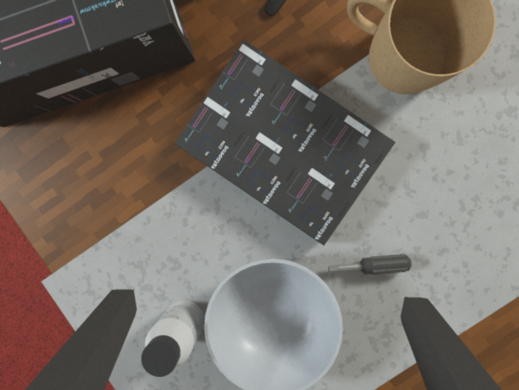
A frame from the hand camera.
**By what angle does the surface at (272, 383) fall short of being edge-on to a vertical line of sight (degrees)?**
around 16°

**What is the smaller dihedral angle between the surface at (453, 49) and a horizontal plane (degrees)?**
around 84°

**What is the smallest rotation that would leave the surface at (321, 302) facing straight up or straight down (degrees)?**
around 56°

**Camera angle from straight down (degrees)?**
around 2°

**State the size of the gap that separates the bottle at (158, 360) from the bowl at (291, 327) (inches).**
around 0.4 inches

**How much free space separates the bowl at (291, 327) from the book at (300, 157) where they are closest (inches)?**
around 1.1 inches

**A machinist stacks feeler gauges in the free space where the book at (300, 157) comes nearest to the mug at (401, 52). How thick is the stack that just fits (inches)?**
around 1.7 inches

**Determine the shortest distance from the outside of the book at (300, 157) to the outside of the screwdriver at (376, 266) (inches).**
around 0.9 inches

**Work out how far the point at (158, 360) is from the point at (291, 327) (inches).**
around 5.7 inches

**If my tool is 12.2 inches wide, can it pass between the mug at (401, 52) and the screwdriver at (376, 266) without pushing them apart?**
no

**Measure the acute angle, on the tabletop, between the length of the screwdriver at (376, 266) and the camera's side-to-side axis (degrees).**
around 5°

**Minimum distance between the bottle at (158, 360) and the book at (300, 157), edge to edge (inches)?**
around 5.1 inches

